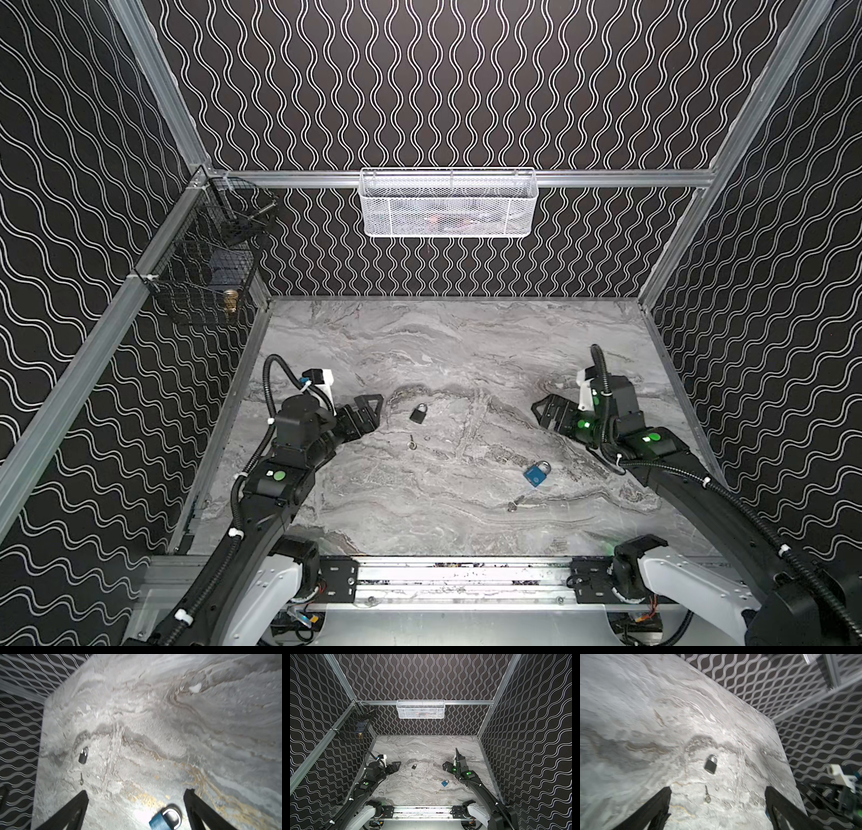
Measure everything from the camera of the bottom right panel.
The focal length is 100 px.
How much does the wrist need to advance for the fingertips to be even with the black padlock at pixel (x=710, y=764)? (in centimetres) Answer in a sentence. The along-axis distance from the fingertips to the black padlock at pixel (x=710, y=764) works out to 16.6 cm.
Tell me how far the end effector's fingertips are from the key at pixel (x=707, y=795). (in centimetres) Answer in a sentence. Measured from the fingertips, the key at pixel (x=707, y=795) is 19.2 cm away.
Sideways move to line up with the black padlock at pixel (x=710, y=764), please. (in centimetres) Answer in a sentence. The lateral shift required before the jaws line up with the black padlock at pixel (x=710, y=764) is 2.0 cm left.
